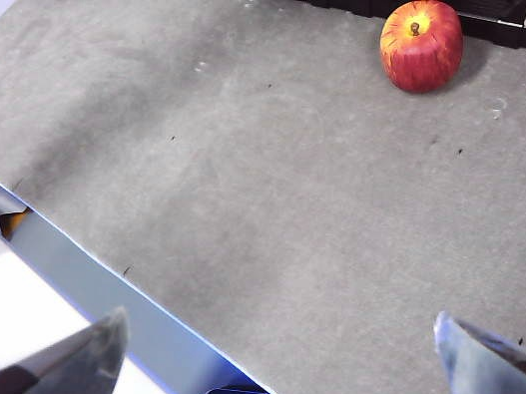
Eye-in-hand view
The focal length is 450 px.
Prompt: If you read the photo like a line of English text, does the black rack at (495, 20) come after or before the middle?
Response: After.

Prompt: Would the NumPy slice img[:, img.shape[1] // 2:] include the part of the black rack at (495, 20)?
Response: Yes.

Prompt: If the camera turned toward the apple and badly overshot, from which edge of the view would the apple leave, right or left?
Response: Left.

